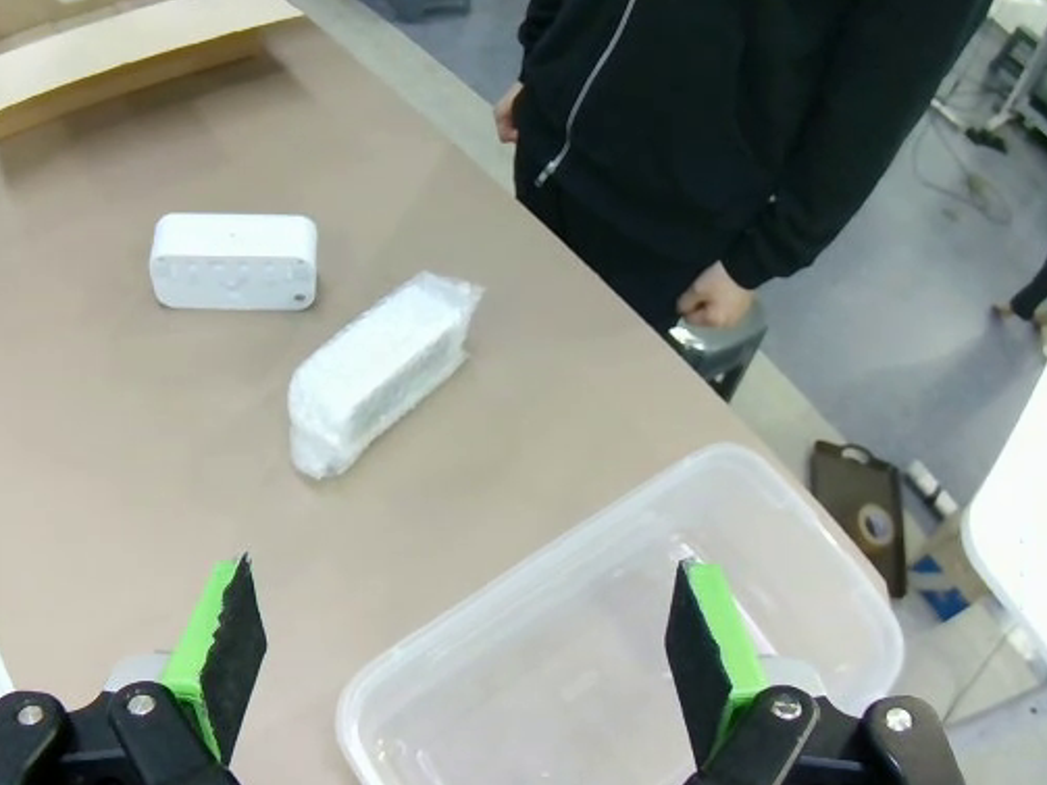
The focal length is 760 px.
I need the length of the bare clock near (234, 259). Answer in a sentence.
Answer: The true length of the bare clock near (234, 259), not its pixel size, is 13.2 centimetres.
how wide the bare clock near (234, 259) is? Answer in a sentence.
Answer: The span of the bare clock near (234, 259) from edge to edge is 7.9 centimetres.
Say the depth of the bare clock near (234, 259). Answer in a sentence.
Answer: The bare clock near (234, 259) appears at a camera distance of 57.9 centimetres.
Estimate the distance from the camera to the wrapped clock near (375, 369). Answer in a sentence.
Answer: The scene depth at the wrapped clock near (375, 369) is 51.4 centimetres.
